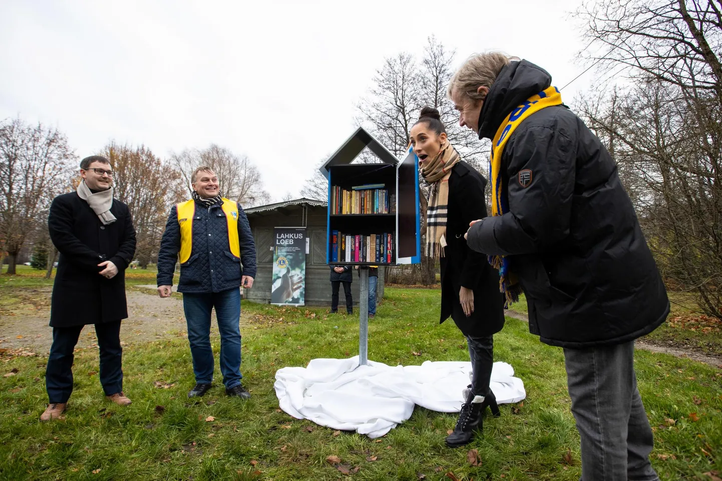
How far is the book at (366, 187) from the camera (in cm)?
417.2
